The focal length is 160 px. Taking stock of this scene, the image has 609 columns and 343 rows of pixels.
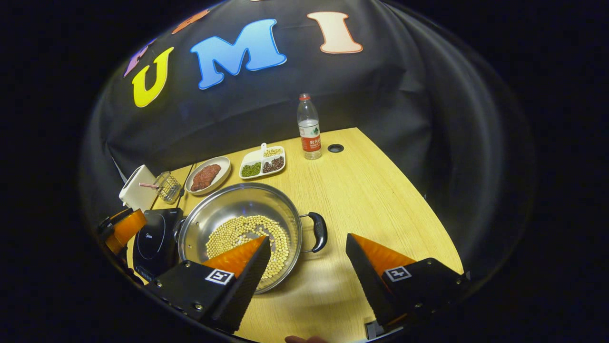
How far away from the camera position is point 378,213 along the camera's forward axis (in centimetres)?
28.8

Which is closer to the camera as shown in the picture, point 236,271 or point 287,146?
point 236,271

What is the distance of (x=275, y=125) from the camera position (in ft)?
1.846

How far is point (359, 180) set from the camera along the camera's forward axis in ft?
1.235

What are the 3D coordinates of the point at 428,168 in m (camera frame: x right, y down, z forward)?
(0.636, -0.040, 0.599)

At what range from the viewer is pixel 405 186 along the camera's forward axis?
1.077 ft

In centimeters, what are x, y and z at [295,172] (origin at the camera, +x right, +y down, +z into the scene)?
(-3.0, -1.0, 44.8)

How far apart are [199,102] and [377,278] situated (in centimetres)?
70.7

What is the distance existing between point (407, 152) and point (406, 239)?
550mm

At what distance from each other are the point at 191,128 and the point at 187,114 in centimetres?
7.9

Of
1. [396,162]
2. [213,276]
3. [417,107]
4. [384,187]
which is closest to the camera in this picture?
[213,276]

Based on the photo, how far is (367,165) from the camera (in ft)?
1.363

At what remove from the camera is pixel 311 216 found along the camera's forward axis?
9.94 inches

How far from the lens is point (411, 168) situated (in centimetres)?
64.3

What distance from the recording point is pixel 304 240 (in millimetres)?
271

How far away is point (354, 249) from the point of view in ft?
0.391

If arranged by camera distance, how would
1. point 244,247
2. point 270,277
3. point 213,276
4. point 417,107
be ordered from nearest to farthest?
1. point 213,276
2. point 244,247
3. point 270,277
4. point 417,107

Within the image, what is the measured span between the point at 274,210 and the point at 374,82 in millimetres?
629

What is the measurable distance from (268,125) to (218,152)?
26.8 cm

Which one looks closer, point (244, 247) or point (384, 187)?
point (244, 247)

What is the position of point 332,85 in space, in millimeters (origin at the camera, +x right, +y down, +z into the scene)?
(101, -380, 471)

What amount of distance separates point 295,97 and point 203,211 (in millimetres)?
508
